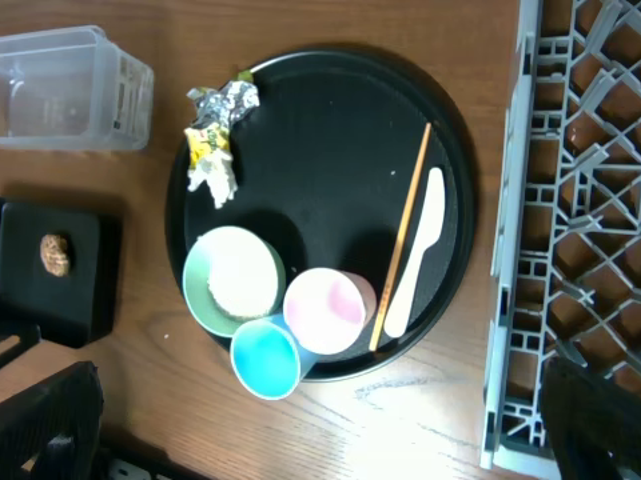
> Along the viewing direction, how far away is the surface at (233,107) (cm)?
49.9cm
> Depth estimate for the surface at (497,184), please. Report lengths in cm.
41.5cm
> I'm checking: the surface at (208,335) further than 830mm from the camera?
No
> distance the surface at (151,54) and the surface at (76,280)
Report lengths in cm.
33.5cm
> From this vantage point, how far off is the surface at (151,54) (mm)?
579mm
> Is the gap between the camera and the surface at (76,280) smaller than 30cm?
No
